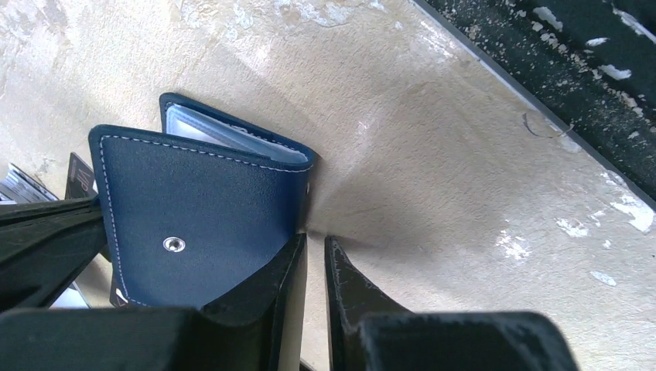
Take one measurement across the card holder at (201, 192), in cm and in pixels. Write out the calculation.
True size ≈ 8.8 cm
Opposite edges: (103, 215), (308, 177)
Size in pixels = √((308 − 103)² + (215 − 177)²) = 208 px
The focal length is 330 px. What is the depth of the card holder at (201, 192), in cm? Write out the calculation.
Distance from the camera = focal length × true size ÷ size in pixels = 330 × 8.8 ÷ 208 = 14.0 cm
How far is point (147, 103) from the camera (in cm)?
16.2
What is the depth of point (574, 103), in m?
0.104
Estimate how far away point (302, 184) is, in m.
0.133
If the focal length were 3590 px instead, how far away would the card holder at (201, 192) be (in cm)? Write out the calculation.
Distance from the camera = focal length × true size ÷ size in pixels = 3590 × 8.8 ÷ 208 = 151.9 cm
